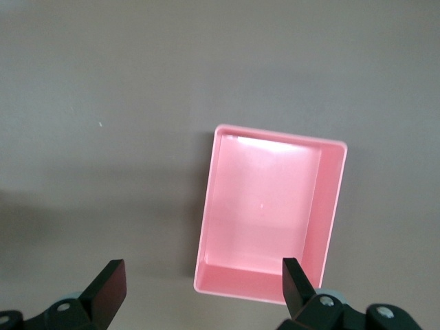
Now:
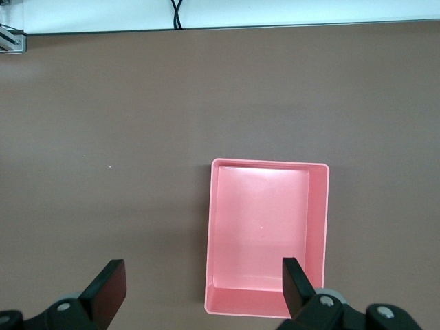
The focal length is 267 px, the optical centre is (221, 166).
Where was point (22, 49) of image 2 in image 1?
out of view
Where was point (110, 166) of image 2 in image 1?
[101, 124]
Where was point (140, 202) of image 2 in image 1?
[132, 167]
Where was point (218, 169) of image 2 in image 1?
[222, 138]
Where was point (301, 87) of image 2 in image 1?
[324, 53]
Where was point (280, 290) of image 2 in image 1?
[276, 273]
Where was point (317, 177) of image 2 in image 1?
[331, 156]
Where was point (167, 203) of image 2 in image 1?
[161, 171]
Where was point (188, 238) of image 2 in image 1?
[181, 210]
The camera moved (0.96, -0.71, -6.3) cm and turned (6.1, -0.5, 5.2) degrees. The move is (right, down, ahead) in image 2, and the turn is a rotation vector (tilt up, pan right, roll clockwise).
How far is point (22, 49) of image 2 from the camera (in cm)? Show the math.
In image 1: out of view, so can't triangulate
Depth: about 65.7 cm
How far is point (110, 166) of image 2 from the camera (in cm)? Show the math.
In image 1: (101, 124)
Lens distortion: small
With the camera's turn undone = (101, 124) rotated by (-6.1, 0.5, -5.2) degrees = (103, 164)
Shift in x = 103 - 110 = -7 px, too small to triangulate
Depth: about 64.8 cm
